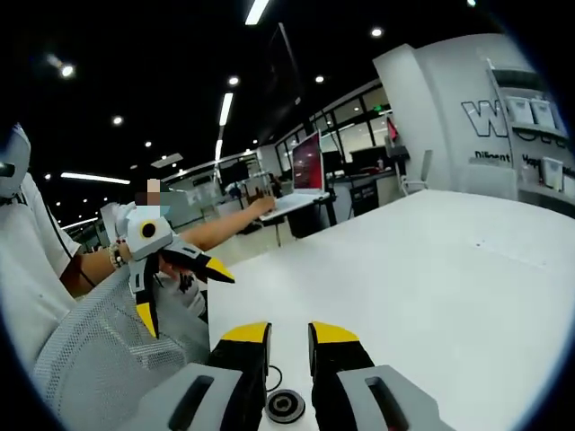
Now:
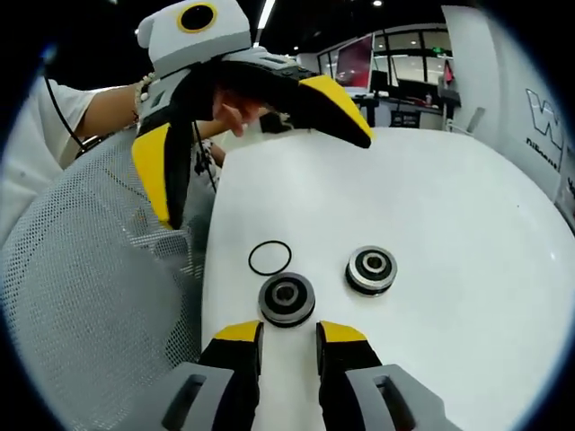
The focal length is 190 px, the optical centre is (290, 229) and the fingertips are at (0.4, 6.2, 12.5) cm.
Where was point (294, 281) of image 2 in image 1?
[288, 395]
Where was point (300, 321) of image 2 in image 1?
[295, 418]
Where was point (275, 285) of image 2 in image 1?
[275, 399]
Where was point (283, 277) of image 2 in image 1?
[279, 392]
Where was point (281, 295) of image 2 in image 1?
[280, 405]
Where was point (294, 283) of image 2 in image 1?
[288, 396]
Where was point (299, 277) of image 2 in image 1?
[291, 392]
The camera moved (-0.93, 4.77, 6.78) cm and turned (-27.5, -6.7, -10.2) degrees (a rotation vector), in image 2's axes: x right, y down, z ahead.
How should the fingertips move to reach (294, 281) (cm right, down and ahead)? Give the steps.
In image 1: (288, 395)
Lens distortion: too large to triangulate
Depth by eye: about 14.0 cm
Right of the camera: about 0.3 cm
Down from the camera: about 4.0 cm
From the fingertips = (right, down, depth) - fingertips = (0.3, 4.0, 14.0) - (0.4, 6.2, 12.5) = (-0.1, -2.2, 1.5) cm
Between the fingers? no
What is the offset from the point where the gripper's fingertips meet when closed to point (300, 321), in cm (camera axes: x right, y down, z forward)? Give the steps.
In image 1: (295, 418)
Lens distortion: too large to triangulate
Depth by eye: about 12.4 cm
Right of the camera: about 0.7 cm
Down from the camera: about 6.6 cm
From the fingertips = (right, down, depth) - fingertips = (0.7, 6.6, 12.4) - (0.4, 6.2, 12.5) = (0.3, 0.4, -0.1) cm
Between the fingers? yes
